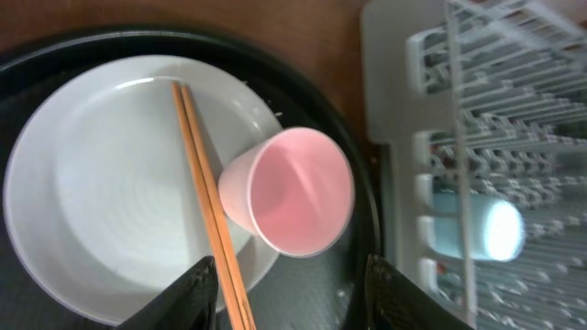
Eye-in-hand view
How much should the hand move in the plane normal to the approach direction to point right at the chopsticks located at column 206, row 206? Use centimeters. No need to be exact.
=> left by 6cm / down by 5cm
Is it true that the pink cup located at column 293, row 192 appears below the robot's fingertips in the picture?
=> no
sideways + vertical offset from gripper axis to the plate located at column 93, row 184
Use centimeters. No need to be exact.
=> left by 14cm / down by 3cm
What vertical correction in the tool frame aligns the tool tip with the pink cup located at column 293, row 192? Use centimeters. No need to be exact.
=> down by 4cm
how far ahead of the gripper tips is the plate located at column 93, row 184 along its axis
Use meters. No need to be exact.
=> 0.10m
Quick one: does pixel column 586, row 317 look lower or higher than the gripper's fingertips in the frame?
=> lower
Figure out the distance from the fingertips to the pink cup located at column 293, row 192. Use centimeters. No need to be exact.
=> 12cm
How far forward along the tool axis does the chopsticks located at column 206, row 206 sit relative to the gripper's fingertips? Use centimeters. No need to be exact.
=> 12cm
